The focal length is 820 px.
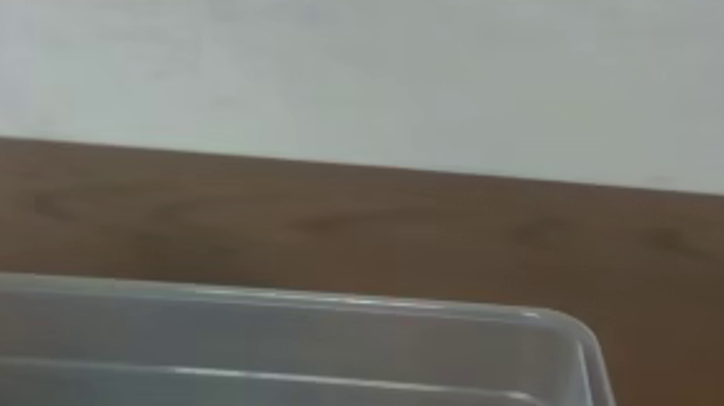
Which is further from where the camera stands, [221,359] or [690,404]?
[690,404]

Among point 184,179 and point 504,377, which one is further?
point 184,179

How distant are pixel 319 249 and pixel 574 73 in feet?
0.697

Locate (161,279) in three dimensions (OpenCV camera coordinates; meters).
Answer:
(-0.114, 0.045, 0.475)

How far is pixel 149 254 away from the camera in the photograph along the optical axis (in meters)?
0.503

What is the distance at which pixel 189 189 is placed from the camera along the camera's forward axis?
58.5 cm

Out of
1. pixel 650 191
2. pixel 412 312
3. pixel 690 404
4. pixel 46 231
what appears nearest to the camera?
pixel 412 312

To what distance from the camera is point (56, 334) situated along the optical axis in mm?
285

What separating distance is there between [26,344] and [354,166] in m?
0.359

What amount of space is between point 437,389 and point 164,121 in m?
0.426

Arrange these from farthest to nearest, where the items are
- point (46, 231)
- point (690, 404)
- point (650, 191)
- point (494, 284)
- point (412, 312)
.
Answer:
point (650, 191) > point (46, 231) > point (494, 284) > point (690, 404) > point (412, 312)

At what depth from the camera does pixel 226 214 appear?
54.8cm

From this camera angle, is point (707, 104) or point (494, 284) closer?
point (494, 284)

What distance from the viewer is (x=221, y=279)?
0.474m

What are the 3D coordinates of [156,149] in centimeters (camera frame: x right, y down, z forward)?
(-15.7, -4.0, 65.3)

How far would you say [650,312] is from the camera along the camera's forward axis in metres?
0.437

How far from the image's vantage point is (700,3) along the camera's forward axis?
0.518 metres

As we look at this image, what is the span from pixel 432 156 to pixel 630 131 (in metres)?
0.142

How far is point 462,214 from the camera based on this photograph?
0.545m

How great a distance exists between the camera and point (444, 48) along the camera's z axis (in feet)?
1.867

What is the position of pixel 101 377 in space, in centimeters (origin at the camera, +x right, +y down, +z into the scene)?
(-9.2, 6.2, 29.1)

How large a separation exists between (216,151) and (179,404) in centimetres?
37.0

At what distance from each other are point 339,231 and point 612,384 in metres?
0.209
